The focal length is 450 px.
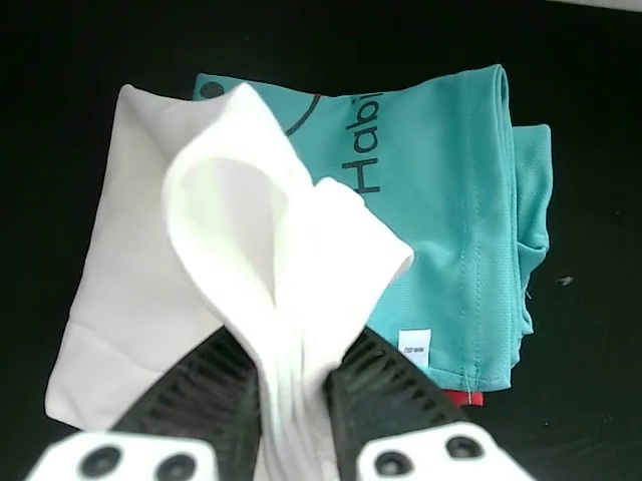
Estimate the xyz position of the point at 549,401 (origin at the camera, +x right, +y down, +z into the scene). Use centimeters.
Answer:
(13.4, 9.6, 26.2)

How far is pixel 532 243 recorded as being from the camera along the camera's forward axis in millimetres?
207

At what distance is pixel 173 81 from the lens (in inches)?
10.60

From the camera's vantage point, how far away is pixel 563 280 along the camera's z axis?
27.7 centimetres

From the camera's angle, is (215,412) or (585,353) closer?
(215,412)

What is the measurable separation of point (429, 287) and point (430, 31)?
0.18 metres

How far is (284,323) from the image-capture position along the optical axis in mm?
110

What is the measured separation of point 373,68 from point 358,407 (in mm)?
242

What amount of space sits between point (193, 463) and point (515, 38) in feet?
1.06

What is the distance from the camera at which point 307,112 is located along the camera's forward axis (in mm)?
249

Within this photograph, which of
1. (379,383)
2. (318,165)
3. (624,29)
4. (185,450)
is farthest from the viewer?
(624,29)

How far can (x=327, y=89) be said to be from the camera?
280 millimetres

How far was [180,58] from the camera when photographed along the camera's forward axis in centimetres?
27.3

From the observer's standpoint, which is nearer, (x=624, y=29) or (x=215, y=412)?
(x=215, y=412)

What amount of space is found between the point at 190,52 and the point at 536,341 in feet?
0.88

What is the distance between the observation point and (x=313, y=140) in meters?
0.24

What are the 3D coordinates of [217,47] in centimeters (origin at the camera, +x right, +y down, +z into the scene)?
(-5.9, -11.3, 27.7)

